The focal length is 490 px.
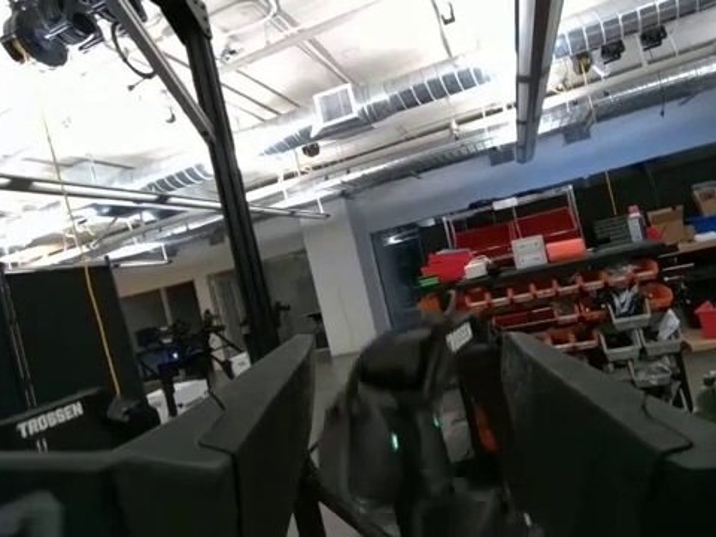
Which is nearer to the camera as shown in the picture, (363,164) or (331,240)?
(363,164)

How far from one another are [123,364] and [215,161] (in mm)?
2127

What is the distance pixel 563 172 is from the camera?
4907 millimetres

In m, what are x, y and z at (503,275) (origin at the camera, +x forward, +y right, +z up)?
(2.315, 0.702, -0.033)

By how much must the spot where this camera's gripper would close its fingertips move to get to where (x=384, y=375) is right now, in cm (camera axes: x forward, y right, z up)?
(29.7, 1.1, -7.1)

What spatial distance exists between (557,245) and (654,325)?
21.48 inches

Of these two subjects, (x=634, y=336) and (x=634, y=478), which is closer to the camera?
(x=634, y=478)

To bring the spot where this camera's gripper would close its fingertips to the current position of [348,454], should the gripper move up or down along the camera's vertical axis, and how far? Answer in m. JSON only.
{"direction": "down", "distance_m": 0.118}

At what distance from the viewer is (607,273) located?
2176 mm

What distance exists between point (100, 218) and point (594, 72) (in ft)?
16.427

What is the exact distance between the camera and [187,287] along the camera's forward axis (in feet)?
16.763

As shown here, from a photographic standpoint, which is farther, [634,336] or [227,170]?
[634,336]

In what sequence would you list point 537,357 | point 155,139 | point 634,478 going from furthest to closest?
1. point 155,139
2. point 537,357
3. point 634,478

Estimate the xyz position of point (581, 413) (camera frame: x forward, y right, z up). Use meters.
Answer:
(0.073, 0.034, -0.022)

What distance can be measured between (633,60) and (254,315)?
470.1 centimetres

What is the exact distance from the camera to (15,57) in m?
2.431

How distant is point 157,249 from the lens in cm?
523.0

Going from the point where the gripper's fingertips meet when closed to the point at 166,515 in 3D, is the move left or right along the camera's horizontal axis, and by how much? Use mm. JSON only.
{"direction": "left", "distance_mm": 29}

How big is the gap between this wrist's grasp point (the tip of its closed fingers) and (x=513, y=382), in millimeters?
24

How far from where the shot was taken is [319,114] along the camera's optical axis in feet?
13.721

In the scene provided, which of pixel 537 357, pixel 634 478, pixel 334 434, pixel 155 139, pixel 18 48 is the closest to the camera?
pixel 634 478

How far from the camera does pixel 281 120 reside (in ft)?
14.462

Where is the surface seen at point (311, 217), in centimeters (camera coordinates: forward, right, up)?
(573.4, -55.8, 61.1)

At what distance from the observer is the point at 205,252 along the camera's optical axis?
513.0 centimetres

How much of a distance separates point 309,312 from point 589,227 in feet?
10.319

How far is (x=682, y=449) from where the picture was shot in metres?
0.057
